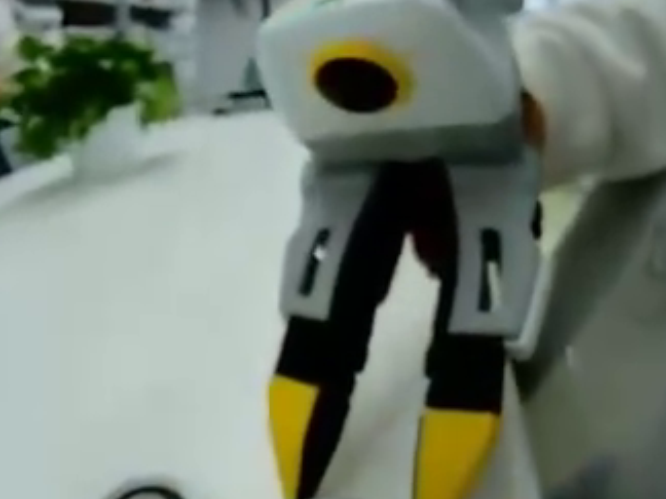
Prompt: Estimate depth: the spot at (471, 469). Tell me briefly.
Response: Close to 10.8 cm.

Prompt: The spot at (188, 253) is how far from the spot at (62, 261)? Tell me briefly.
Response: Just about 13.6 cm.

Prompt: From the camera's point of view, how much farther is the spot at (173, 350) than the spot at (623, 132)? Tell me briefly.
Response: 5.3 cm behind.

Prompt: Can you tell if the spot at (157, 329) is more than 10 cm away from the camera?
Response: yes

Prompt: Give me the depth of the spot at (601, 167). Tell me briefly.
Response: About 19.8 cm from the camera.

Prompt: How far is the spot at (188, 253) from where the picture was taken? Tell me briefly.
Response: Estimated at 36.8 cm.

